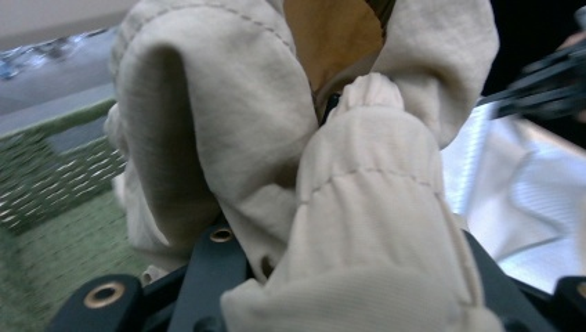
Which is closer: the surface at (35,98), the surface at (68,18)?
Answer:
Pretty sure it's the surface at (68,18).
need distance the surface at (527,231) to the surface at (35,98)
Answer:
About 2.06 meters.
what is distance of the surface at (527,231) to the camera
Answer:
Roughly 0.40 meters from the viewpoint.
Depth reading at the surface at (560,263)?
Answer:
Around 0.37 meters.
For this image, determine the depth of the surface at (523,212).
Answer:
0.42 meters from the camera.
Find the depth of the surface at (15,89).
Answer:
I'd say 1.58 meters.
